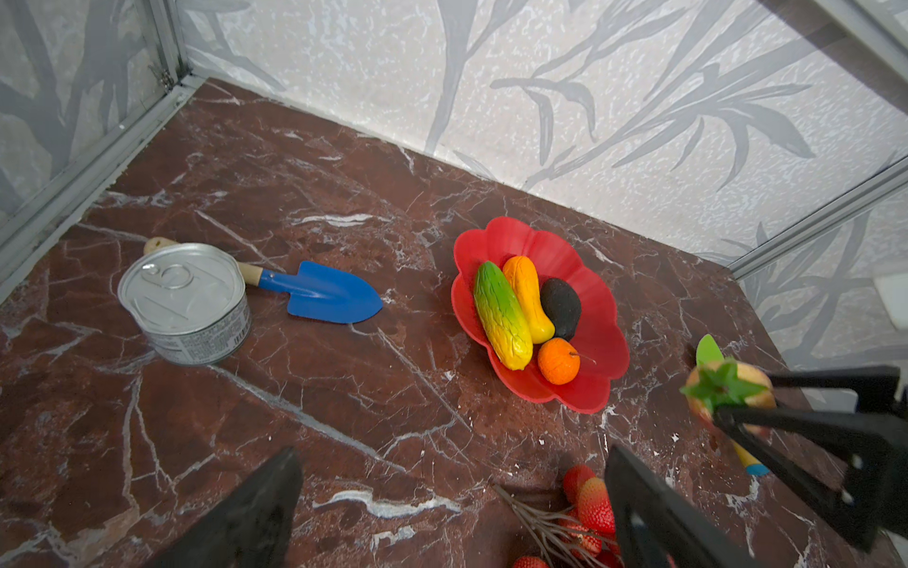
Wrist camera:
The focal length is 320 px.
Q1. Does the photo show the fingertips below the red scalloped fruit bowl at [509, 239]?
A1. Yes.

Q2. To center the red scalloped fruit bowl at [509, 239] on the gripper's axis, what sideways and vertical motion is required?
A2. 0.087m to the right, then 0.067m down.

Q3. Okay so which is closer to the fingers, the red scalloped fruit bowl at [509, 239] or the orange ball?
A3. The orange ball.

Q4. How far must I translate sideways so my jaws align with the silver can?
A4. 0.205m to the left.

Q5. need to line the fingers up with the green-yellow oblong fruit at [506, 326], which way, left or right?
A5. Right.

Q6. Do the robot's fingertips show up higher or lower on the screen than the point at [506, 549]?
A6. Higher.

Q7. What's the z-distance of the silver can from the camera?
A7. 0.244m.

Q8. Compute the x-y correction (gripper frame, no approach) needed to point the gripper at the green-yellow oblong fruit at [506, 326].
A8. 0.065m to the right, then 0.116m down.

